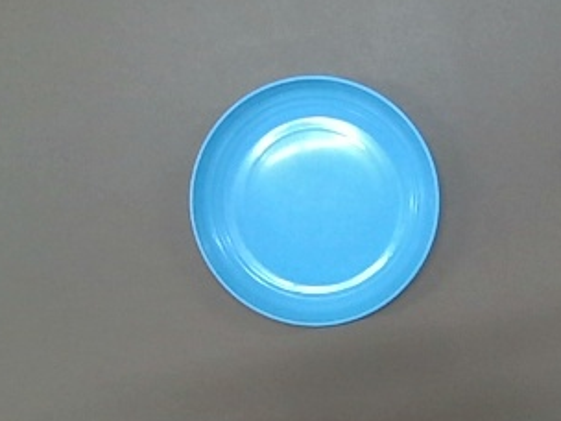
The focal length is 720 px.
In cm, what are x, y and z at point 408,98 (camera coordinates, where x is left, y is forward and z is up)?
(-10.5, 57.9, 9.0)

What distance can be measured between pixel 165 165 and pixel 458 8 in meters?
0.271

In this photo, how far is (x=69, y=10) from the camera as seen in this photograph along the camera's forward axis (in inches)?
23.84

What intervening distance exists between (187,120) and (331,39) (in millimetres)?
135

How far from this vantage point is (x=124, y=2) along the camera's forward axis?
0.600 meters

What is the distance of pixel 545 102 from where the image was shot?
56.7cm

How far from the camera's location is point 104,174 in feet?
1.998

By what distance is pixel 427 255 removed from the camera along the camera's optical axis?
0.559 metres

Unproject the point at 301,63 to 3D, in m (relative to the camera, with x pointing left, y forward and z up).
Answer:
(-0.018, 0.587, 0.119)

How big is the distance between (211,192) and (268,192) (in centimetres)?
4.6

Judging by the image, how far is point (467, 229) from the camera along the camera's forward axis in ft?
1.897

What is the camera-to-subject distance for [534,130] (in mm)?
569

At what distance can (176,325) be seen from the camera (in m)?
0.609

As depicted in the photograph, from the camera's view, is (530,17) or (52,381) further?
(52,381)

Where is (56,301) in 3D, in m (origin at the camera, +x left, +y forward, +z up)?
(0.189, 0.619, -0.078)

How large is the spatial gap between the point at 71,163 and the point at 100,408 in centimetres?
21.0

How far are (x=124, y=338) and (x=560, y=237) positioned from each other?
14.71 inches

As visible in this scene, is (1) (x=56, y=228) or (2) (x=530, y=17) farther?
(1) (x=56, y=228)

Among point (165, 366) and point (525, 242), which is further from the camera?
point (165, 366)

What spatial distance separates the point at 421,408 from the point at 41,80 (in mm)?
418

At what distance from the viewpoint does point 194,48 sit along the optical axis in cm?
59.6
